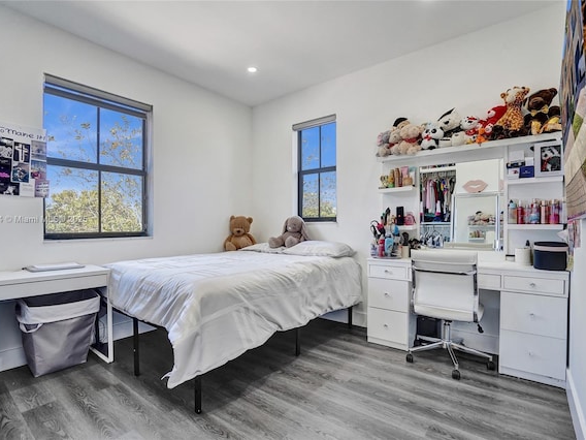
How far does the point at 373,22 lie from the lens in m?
2.76

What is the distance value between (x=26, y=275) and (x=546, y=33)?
4.46 meters

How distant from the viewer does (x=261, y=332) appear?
2.19 meters

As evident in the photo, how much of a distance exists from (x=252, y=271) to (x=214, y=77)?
8.47 feet

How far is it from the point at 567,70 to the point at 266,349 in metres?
2.78

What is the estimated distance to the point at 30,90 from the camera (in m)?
2.58

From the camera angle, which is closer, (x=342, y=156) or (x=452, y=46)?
(x=452, y=46)

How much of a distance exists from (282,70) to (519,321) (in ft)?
10.8

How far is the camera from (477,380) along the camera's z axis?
7.49ft

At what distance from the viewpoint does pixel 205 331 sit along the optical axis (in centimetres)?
182

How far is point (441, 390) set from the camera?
2138 mm

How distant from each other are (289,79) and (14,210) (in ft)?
10.0

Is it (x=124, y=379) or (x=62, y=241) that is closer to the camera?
(x=124, y=379)

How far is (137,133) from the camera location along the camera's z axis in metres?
3.46

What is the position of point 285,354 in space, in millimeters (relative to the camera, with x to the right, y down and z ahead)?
(-70, 1179, 2744)

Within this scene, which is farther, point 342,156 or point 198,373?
point 342,156

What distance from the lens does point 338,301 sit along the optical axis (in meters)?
3.10

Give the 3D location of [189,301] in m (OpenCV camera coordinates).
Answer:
(-0.61, 0.48, 1.83)

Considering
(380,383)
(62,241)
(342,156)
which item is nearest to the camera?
(380,383)

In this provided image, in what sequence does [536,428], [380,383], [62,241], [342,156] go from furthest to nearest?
[342,156]
[62,241]
[380,383]
[536,428]

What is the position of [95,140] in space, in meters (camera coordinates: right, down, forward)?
(-1.99, -0.80, 3.11)

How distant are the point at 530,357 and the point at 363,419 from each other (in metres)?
1.36

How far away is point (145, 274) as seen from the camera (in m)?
2.29
